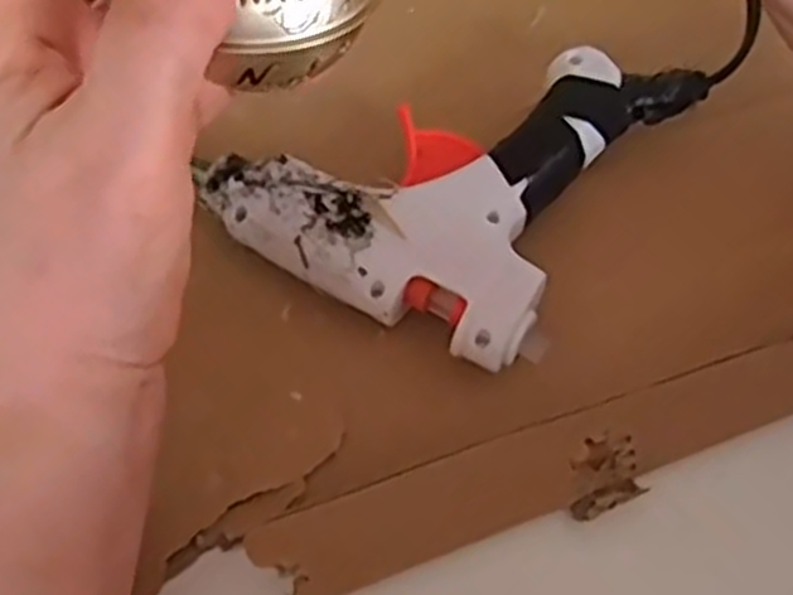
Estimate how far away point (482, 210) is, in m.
0.291
